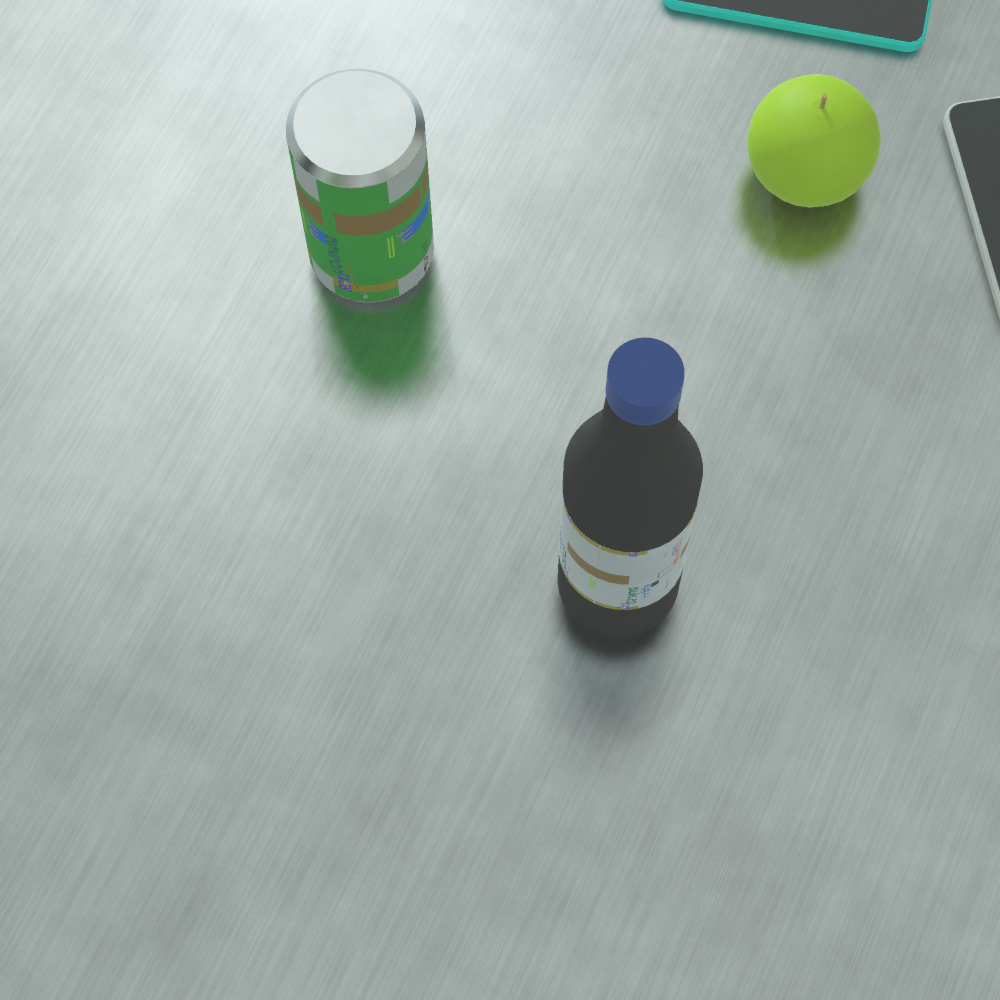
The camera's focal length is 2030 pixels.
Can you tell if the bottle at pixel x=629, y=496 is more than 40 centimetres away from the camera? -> yep
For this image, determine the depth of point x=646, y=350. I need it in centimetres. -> approx. 79.0 centimetres
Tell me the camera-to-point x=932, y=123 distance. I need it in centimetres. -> approx. 109.9 centimetres
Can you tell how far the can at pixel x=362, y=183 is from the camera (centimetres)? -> approx. 94.9 centimetres
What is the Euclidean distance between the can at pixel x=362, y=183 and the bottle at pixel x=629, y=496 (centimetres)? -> approx. 21.6 centimetres
